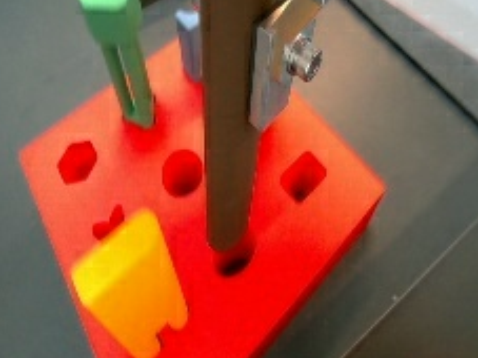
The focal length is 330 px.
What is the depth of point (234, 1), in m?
0.11
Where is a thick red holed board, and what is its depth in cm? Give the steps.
Position in the image: (314, 196)
Edge pixels: (68, 115), (280, 327)
Apparent size = √((280 − 68)² + (327 − 115)²) = 300 px
Physical size ≈ 23.7 cm
Distance = focal length × physical size / apparent size = 330 × 23.7 / 300 = 26.1 cm
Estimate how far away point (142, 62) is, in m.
0.27
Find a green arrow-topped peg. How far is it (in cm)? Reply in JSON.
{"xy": [110, 3], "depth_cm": 22.4}
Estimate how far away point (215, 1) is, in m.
0.11
